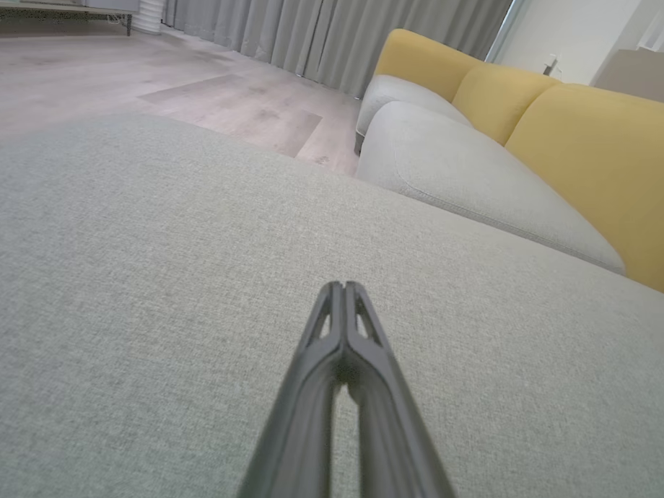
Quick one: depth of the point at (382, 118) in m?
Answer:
Approx. 1.302 m
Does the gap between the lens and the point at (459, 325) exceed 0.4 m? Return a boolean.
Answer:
False
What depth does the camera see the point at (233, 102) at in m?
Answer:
Approx. 1.946 m
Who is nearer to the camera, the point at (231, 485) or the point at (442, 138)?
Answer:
The point at (231, 485)
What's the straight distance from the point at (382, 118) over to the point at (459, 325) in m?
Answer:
Approx. 1.183 m
